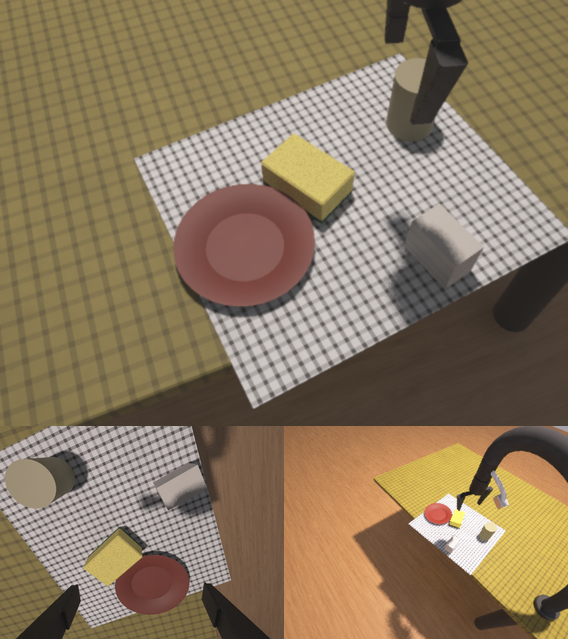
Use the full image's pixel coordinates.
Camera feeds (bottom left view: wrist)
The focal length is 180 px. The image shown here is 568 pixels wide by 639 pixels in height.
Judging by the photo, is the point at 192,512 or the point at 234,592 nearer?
the point at 192,512

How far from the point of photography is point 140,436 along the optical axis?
0.921 feet

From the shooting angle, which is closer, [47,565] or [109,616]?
[47,565]

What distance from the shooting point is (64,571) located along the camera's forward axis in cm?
37.2

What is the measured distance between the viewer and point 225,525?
3.864 ft

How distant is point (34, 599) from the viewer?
0.398 meters

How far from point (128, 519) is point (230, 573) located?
124.0 centimetres

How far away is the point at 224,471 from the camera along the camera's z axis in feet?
3.414

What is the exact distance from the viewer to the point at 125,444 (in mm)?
284

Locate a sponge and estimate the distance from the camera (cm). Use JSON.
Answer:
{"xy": [114, 557], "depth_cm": 31.7}

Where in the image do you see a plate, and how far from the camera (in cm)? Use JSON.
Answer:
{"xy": [153, 585], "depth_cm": 39.2}

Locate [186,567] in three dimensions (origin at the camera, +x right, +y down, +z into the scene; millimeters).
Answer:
(92, 72, 382)

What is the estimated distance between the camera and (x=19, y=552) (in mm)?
351

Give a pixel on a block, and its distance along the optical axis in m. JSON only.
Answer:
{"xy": [181, 485], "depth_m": 0.263}

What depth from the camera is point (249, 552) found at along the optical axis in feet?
4.160

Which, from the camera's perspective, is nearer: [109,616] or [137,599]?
[137,599]

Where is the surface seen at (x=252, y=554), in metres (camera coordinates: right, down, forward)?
(0.764, 0.152, 1.275)

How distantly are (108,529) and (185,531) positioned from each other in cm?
14.6

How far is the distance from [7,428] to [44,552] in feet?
0.683

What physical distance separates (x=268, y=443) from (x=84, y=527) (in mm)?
1130

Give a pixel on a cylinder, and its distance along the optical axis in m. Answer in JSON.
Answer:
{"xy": [39, 480], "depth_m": 0.222}
